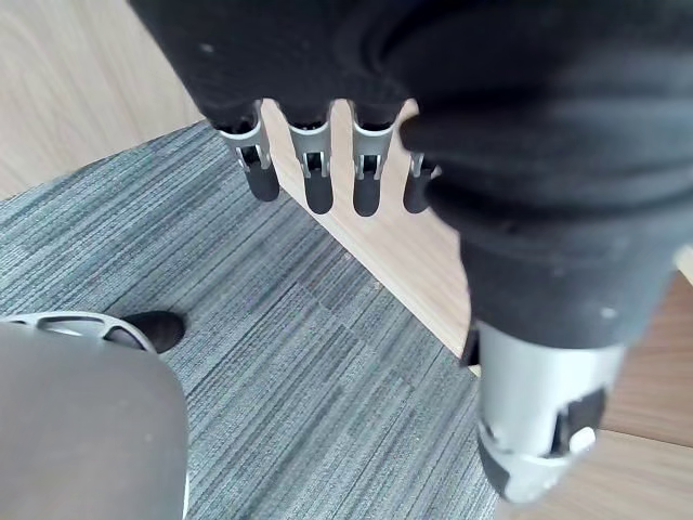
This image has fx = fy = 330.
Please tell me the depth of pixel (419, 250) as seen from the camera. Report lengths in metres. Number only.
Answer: 0.651
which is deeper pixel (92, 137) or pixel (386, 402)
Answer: pixel (386, 402)
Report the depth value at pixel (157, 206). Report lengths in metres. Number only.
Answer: 0.551
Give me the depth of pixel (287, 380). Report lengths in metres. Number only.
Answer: 0.560
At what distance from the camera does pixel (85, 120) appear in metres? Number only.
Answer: 0.413
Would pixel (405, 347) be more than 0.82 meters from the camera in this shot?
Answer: no
